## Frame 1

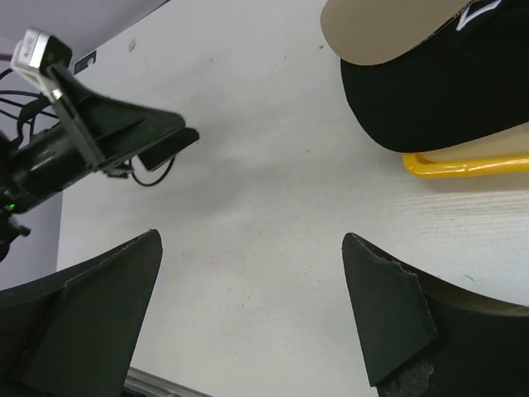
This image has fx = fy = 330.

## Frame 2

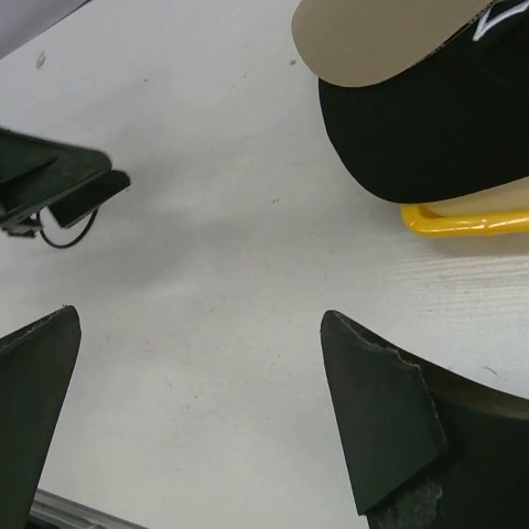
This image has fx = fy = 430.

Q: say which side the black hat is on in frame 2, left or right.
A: right
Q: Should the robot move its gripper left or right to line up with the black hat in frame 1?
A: right
